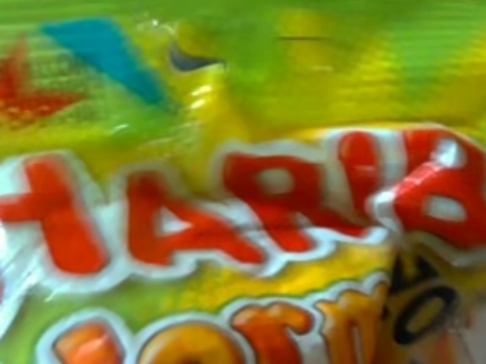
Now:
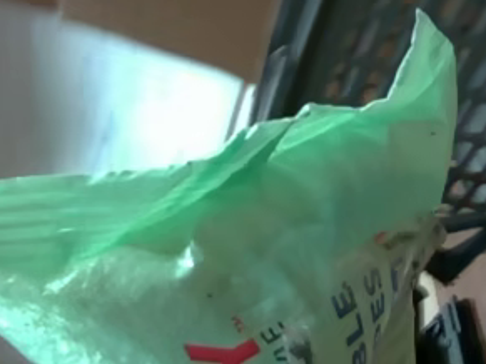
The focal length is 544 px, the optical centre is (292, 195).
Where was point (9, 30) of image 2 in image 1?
out of view
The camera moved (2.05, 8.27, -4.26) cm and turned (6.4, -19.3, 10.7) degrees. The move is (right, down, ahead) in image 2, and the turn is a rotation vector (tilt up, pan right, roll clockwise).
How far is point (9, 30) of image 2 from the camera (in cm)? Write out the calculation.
In image 1: out of view, so can't triangulate
Depth ≈ 217.0 cm
